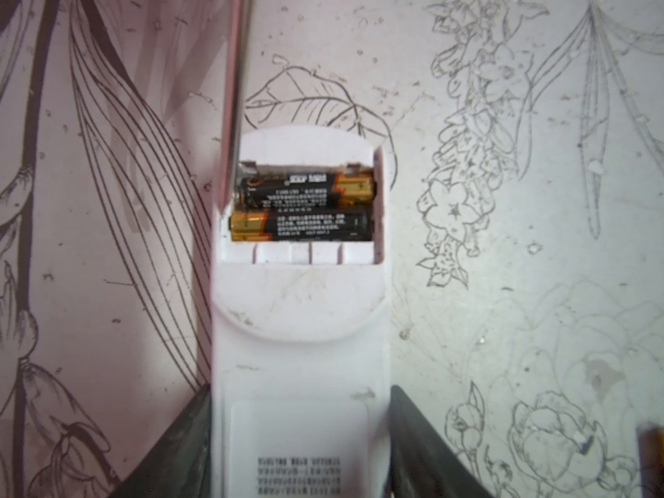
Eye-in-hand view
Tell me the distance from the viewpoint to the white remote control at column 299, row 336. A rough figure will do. 83 millimeters.
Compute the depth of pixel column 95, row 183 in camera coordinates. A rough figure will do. 96 millimeters.
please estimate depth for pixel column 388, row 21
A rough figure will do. 111 millimeters.
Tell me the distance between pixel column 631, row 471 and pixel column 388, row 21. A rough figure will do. 171 millimeters.
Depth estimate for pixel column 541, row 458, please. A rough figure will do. 105 millimeters.
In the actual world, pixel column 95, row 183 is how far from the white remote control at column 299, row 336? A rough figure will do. 94 millimeters.
